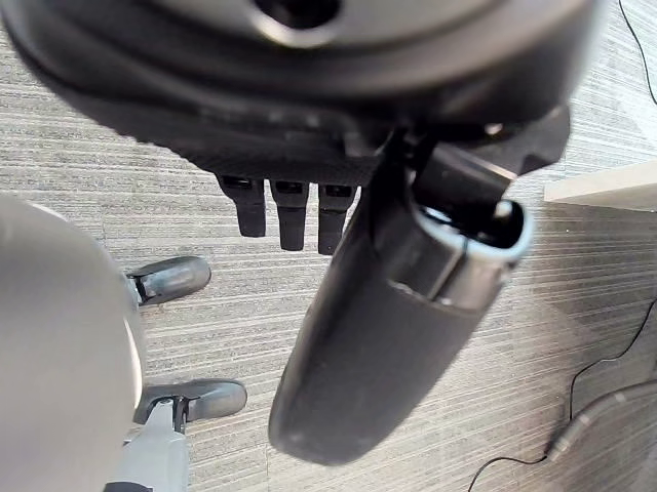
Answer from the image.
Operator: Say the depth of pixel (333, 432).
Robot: Approximately 7.2 centimetres.
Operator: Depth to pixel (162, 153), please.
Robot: Approximately 57.3 centimetres.
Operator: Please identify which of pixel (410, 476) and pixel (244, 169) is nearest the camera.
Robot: Pixel (244, 169).
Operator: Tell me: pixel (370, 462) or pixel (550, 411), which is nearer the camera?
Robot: The closer one is pixel (370, 462).
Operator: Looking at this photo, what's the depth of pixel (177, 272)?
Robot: 54.3 centimetres.
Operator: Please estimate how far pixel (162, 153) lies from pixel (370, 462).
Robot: Estimated: 81.0 centimetres.
